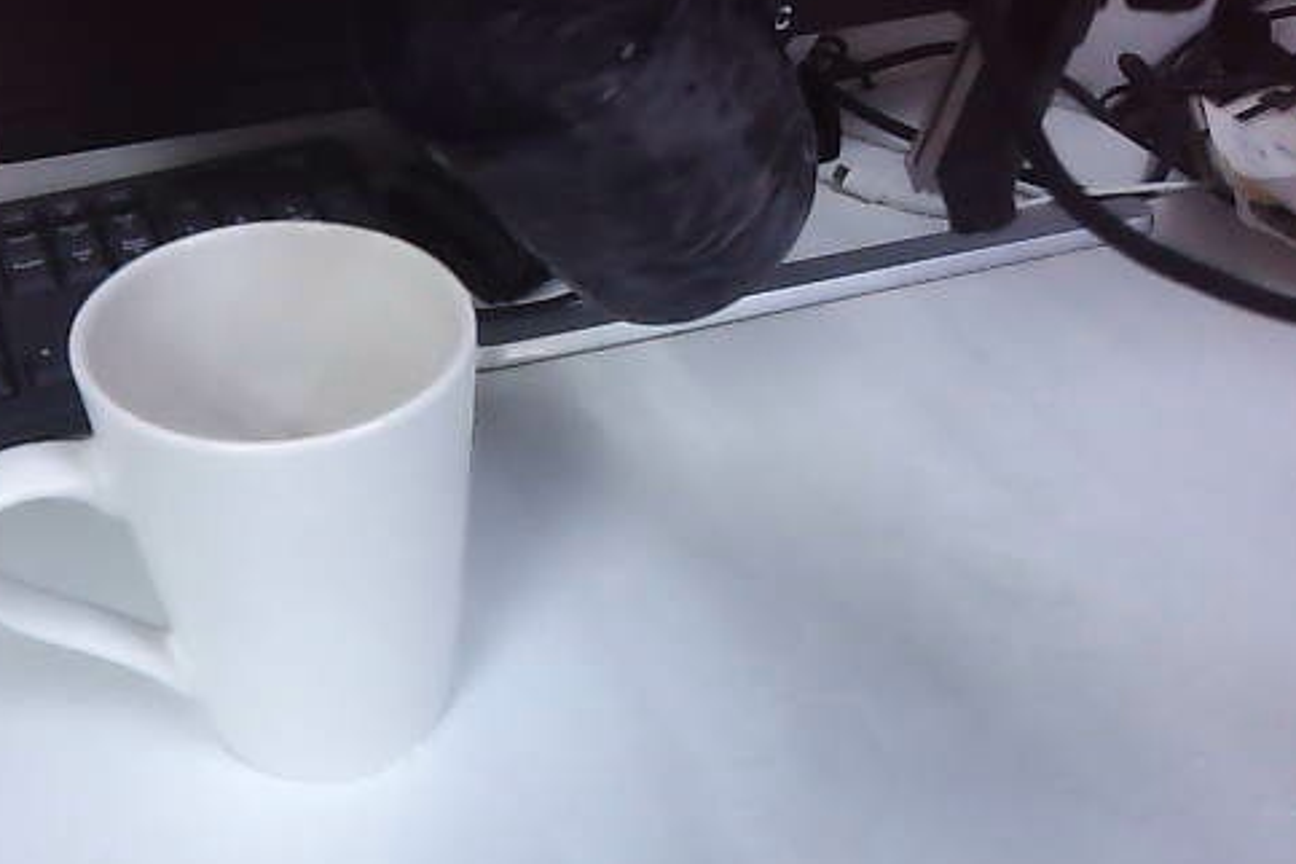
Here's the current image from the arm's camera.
How far does the black cup at (x=597, y=76) lie from the point of view of this shot (millimeters)? Answer: around 229 millimetres
Jaw opening for the white cup at (x=288, y=492) (millimeters)? Answer: around 103 millimetres
Tell me the distance from the viewpoint to the white cup at (x=288, y=492). In millimeters, please. Answer: around 242 millimetres
